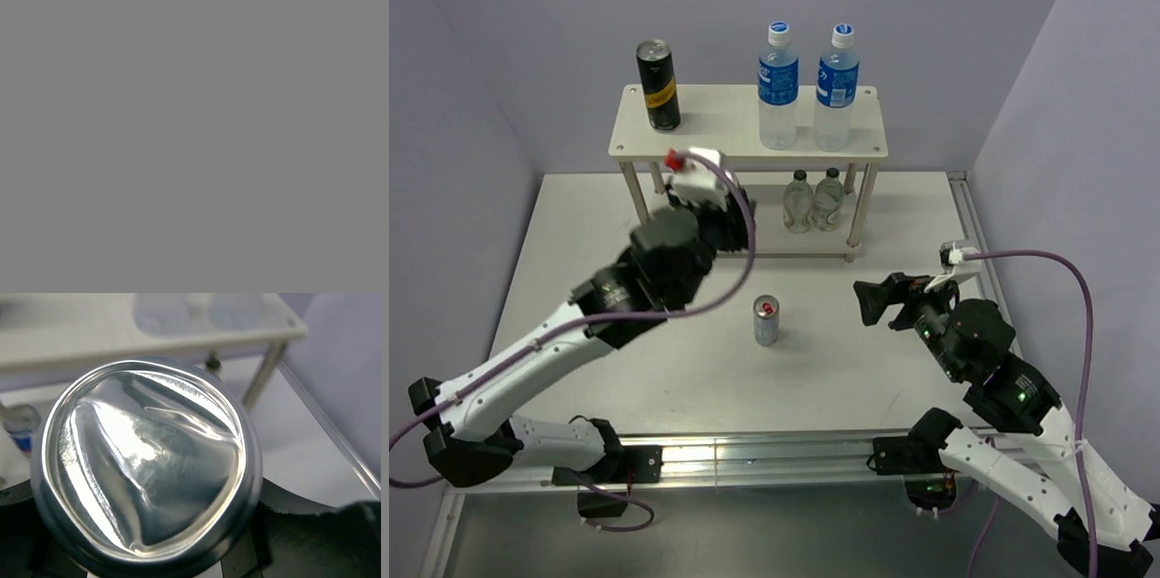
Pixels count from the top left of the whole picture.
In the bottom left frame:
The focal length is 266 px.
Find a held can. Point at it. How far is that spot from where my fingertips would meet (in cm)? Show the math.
Where the fingertips would meet: pixel (158, 448), depth: about 14.9 cm
Held can: pixel (144, 484), depth: about 7.4 cm
Forward = object depth - fingertip depth = 7.4 - 14.9 = -7.5 cm
Right of the fingertips: about -0.1 cm
Down from the fingertips: about 0.1 cm
Distance = sqrt(forward^2 + right^2 + down^2) = sqrt((-7.5)^2 + (-0.1)^2 + 0.1^2) = 7.5 cm
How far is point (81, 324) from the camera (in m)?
0.290
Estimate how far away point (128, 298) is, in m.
0.331
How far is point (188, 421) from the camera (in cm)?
8.5
